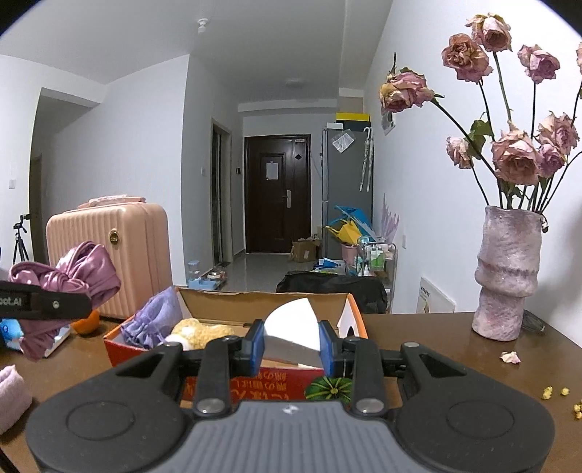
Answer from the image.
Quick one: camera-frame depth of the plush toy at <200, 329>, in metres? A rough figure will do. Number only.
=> 0.36
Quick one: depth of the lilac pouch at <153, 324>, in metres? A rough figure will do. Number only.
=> 0.34
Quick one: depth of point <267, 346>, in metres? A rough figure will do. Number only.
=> 0.14
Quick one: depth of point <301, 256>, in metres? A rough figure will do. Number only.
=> 4.22
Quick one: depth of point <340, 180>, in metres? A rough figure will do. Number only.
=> 2.82
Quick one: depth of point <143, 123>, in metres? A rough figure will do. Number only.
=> 2.39
